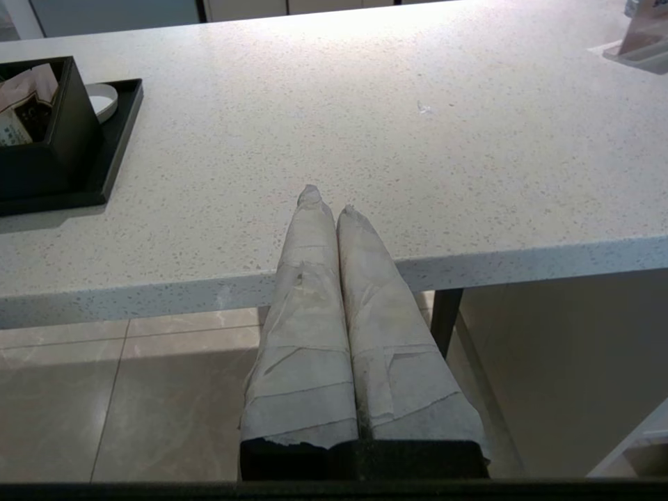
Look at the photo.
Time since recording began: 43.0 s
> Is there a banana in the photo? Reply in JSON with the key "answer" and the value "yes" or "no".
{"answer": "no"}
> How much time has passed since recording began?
43.0 s have passed since recording began.
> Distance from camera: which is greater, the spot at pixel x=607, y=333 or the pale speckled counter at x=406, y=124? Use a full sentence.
Checking the spot at pixel x=607, y=333 against the pale speckled counter at x=406, y=124, the farther from the camera turns out to be the spot at pixel x=607, y=333.
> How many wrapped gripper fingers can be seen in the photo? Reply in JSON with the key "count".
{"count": 2}
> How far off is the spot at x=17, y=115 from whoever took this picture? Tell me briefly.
The depth of the spot at x=17, y=115 is 37.7 cm.
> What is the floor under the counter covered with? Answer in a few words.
Large, glossy tiles
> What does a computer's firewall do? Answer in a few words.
Filters network traffic
